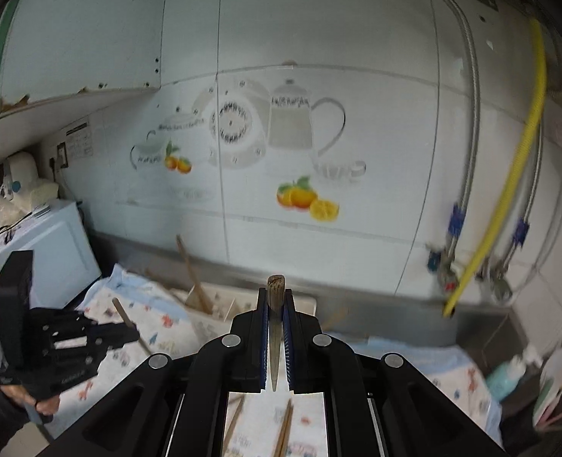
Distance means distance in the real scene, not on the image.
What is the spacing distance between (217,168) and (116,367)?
1.438 ft

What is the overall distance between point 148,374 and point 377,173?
339 mm

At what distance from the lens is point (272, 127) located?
12.79 inches

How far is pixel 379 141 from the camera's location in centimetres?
29.1

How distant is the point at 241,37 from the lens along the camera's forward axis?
10.49 inches

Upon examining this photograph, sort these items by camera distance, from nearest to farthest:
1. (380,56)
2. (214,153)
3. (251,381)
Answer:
1. (251,381)
2. (380,56)
3. (214,153)

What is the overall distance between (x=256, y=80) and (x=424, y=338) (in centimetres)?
56.5

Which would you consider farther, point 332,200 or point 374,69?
point 332,200

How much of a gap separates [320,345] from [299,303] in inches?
10.90

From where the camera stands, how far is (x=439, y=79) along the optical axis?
22.0 centimetres

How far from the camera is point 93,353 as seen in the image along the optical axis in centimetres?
13.8

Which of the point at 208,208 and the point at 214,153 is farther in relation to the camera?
the point at 208,208

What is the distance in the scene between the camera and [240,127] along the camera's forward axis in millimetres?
336

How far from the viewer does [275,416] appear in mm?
285

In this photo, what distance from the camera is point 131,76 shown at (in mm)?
262

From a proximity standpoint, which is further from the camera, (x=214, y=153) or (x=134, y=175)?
(x=134, y=175)

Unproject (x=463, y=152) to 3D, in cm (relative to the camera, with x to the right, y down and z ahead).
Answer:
(26.9, -11.4, 25.2)

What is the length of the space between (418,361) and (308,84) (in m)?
0.531

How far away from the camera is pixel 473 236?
0.294 metres

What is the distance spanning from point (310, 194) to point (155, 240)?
1.272 feet

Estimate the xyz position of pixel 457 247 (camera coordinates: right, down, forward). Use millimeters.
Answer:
(301, 29, 314)

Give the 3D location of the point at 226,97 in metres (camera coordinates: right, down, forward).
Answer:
(-0.083, -0.206, 0.319)

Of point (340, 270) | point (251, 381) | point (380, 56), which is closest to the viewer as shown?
point (251, 381)
